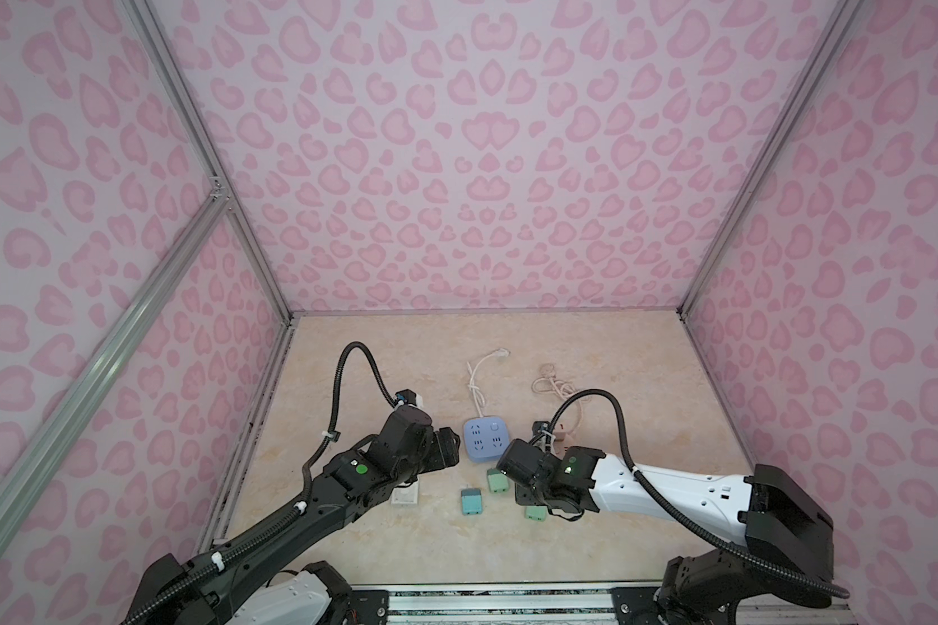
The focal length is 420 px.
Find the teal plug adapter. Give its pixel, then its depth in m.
(472, 500), 0.862 m
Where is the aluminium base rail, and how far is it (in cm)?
(523, 617), 75.1 cm
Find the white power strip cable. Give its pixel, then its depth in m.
(501, 353), 1.112 m
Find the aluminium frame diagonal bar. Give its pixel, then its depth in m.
(38, 449), 0.532 m
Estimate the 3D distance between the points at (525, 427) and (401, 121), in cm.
72.4
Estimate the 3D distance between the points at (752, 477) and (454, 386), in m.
0.698
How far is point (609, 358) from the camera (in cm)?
112.8
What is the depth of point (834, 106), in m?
0.765
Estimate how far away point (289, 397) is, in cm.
106.0
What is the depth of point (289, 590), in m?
0.588
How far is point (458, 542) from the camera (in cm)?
83.0
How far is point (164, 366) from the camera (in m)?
0.796
